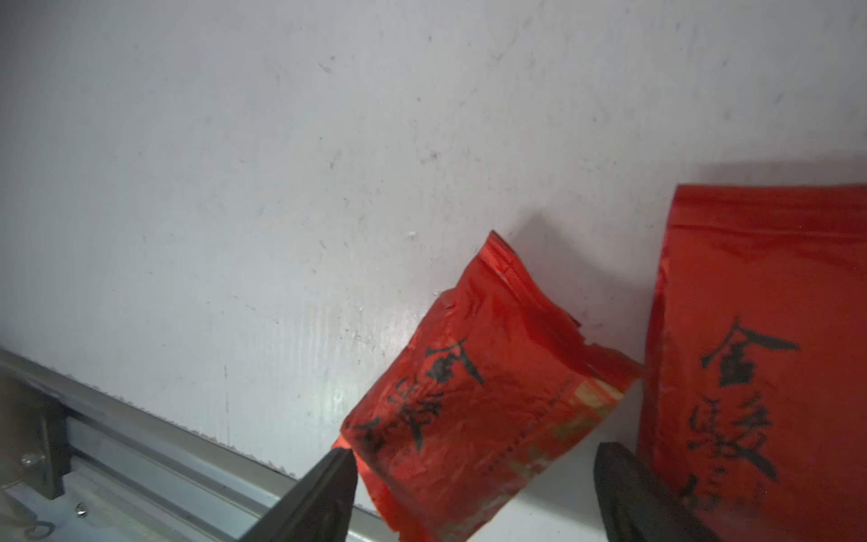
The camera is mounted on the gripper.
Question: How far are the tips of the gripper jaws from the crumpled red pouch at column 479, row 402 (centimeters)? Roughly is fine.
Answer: 3 cm

